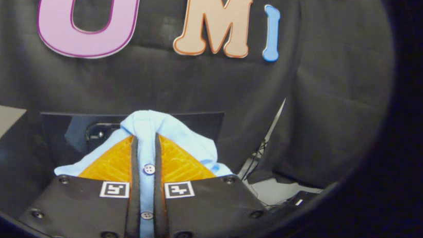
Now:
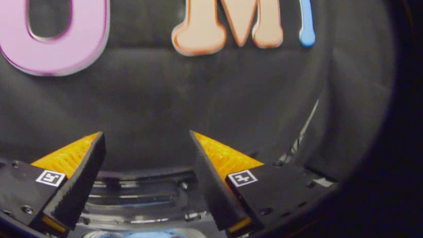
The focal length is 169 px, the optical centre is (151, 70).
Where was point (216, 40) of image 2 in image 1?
[198, 48]
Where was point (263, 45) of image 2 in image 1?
[231, 55]
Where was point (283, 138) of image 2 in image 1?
[248, 134]
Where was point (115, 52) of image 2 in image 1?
[133, 48]
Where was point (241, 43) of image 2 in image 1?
[214, 52]
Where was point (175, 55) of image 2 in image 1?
[172, 54]
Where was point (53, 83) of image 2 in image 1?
[80, 64]
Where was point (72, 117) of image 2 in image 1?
[89, 93]
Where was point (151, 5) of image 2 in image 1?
[162, 21]
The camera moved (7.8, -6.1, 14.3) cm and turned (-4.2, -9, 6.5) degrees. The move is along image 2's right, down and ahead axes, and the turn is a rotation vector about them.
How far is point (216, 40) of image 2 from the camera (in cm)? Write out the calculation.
In image 1: (198, 48)
Lens distortion: too large to triangulate
Depth ≈ 30.2 cm
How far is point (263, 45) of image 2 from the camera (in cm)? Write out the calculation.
In image 1: (231, 55)
Lens distortion: too large to triangulate
Depth ≈ 33.7 cm
